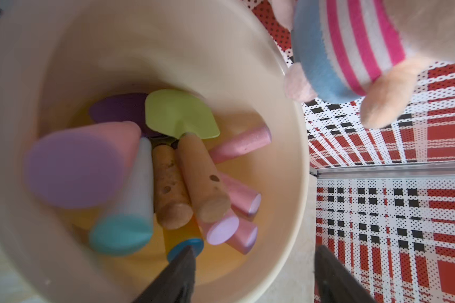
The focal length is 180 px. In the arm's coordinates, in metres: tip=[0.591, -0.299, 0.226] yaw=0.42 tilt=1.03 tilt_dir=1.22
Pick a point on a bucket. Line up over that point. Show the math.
Bucket: at (161, 52)
Where the gripper would land: (213, 243)
Error right in the image: about -0.031 m
Error up in the image: about 0.133 m
Image right, in the arm's axes = (cos(yaw), sin(yaw)) = (cos(0.42), sin(0.42)) = (0.913, 0.408)
Image up, in the arm's axes = (-sin(yaw), cos(yaw)) = (-0.408, 0.913)
Move = error right * image right + error up * image up = -0.031 * (0.913, 0.408) + 0.133 * (-0.408, 0.913) = (-0.083, 0.109) m
New position = tip + move = (0.591, -0.299) + (-0.083, 0.109) = (0.508, -0.190) m
Length of the move = sqrt((-0.083)^2 + 0.109^2) = 0.137 m
Already lined up (within 0.02 m)? 0.137 >= 0.02, so no
